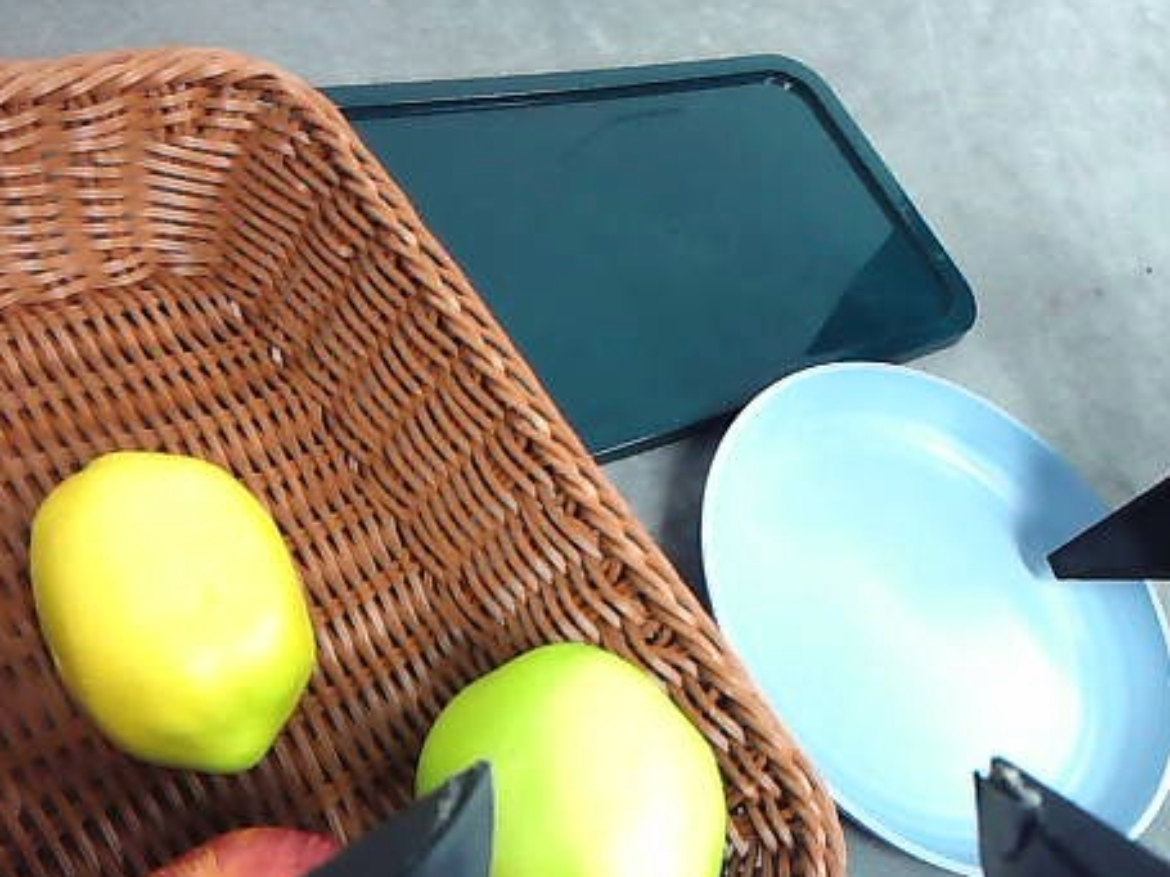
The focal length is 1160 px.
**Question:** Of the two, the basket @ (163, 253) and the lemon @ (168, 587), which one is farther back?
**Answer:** basket

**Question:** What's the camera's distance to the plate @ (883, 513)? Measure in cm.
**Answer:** 45.0

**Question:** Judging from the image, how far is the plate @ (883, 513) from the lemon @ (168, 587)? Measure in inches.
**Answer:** 10.6

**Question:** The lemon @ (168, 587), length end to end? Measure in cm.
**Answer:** 7.9

